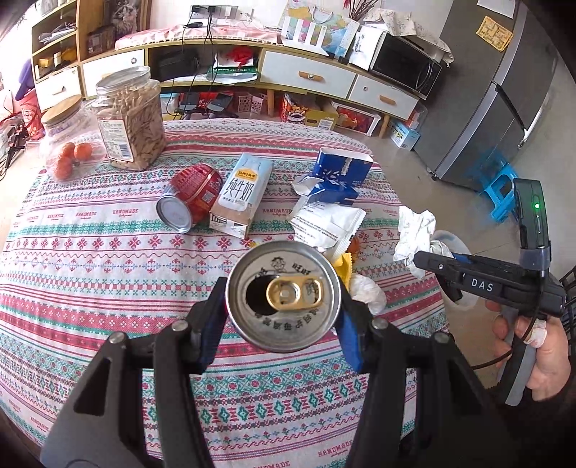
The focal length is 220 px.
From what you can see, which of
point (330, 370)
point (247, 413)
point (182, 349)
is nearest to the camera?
point (182, 349)

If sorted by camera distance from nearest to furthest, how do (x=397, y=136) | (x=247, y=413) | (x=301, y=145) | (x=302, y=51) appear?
(x=247, y=413)
(x=301, y=145)
(x=302, y=51)
(x=397, y=136)

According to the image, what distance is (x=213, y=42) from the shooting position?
68.2 cm

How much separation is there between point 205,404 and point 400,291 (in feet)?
0.91

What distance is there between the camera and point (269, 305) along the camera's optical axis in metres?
0.08

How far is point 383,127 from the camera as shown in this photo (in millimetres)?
1229

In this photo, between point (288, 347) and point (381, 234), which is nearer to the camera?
point (288, 347)

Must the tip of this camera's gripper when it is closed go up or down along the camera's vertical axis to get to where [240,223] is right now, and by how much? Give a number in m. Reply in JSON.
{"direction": "up", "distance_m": 0.038}

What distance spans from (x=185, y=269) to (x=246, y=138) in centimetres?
26.9

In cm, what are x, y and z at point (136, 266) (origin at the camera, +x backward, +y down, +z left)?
(-20.9, 4.5, 16.0)

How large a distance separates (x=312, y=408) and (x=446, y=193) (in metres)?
1.50

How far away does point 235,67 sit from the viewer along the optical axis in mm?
820

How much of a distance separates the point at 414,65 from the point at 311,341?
1356 mm

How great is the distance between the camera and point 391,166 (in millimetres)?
1104

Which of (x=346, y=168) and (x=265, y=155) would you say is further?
(x=265, y=155)

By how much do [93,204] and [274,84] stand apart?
0.96 meters

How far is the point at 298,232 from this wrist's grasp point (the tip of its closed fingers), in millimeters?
150

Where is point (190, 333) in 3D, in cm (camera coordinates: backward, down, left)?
(-7.2, 4.0, 3.3)

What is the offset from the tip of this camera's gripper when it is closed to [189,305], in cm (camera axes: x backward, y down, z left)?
(-7.5, 4.7, 9.1)

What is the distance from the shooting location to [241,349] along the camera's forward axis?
0.19 metres

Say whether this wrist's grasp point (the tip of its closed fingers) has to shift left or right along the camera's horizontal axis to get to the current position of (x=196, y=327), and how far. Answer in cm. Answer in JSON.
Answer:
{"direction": "left", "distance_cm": 3.1}

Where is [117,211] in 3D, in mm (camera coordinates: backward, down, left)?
(-241, -20, 217)

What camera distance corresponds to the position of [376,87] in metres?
0.94

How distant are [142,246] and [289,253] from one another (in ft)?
0.69

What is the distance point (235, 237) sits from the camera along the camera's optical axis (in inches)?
10.56

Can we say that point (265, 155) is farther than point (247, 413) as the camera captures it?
Yes

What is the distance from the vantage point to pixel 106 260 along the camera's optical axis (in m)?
0.20
